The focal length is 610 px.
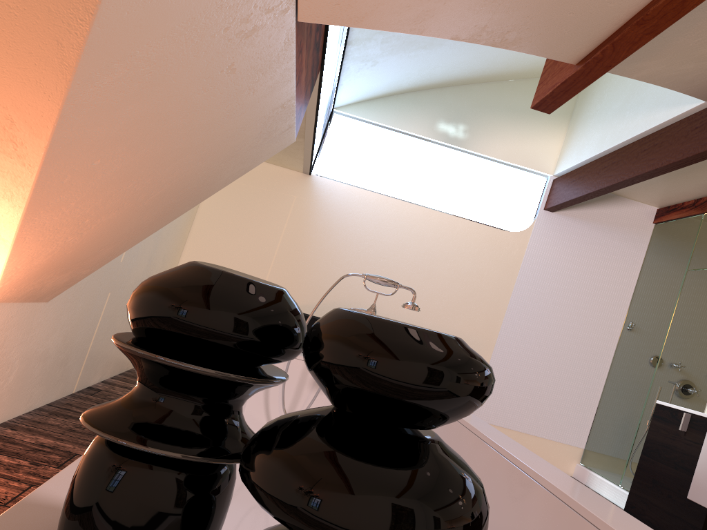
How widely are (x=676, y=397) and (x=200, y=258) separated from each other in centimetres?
385

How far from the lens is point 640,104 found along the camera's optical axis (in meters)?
4.24

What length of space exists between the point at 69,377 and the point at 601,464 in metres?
4.15

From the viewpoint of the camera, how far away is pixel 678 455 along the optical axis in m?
2.14

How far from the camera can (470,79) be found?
17.4 ft

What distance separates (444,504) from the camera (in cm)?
33

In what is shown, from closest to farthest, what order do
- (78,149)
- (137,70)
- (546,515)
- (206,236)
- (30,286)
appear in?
(546,515)
(137,70)
(78,149)
(30,286)
(206,236)

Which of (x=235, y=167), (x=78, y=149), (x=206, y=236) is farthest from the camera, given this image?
(x=206, y=236)

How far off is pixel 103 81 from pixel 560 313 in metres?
4.81

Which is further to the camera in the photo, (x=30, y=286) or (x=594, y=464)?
(x=594, y=464)

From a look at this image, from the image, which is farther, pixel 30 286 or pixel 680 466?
pixel 30 286

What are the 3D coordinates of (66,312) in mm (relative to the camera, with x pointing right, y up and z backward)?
(-1391, -114, -2967)

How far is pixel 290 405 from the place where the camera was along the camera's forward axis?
89.3 inches

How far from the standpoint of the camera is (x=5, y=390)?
8.48 ft

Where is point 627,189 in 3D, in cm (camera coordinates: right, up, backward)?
(236, 86, -528)

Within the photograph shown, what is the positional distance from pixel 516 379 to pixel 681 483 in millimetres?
3322

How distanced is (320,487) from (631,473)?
16.6ft

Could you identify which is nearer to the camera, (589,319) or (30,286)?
(30,286)

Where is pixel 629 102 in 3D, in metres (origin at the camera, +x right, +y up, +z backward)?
(2.00, 1.36, -4.43)

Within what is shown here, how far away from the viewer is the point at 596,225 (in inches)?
216

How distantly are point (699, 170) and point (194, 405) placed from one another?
4890 millimetres

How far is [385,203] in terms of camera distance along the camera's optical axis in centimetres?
531

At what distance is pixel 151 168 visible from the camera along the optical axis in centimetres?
195
